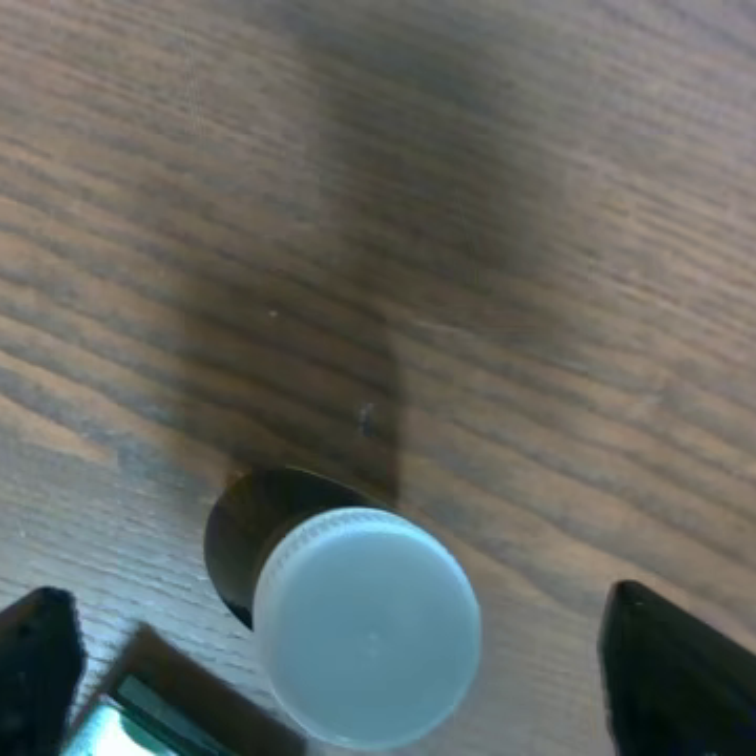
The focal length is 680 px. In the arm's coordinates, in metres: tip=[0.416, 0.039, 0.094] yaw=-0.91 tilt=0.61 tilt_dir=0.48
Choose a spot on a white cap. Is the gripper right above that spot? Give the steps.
White cap: at (368, 626)
Going straight down, the gripper lands at: (318, 621)
Offset right in the image ~ 0.005 m
Offset up in the image ~ 0.001 m
Image right, in the arm's axes = (cos(yaw), sin(yaw)) = (cos(-0.91), sin(-0.91)) = (0.614, -0.790)
Image up, in the arm's axes = (-sin(yaw), cos(yaw)) = (0.790, 0.614)
Move = offset right * image right + offset up * image up = 0.005 * (0.614, -0.790) + 0.001 * (0.790, 0.614) = (0.004, -0.003) m
Goal = tip + move = (0.416, 0.039) + (0.004, -0.003) = (0.420, 0.036) m
Length of the move = sqrt(0.004**2 + (-0.003)**2) = 0.005 m
Lined up (within 0.02 m)? 0.005 < 0.02, so yes
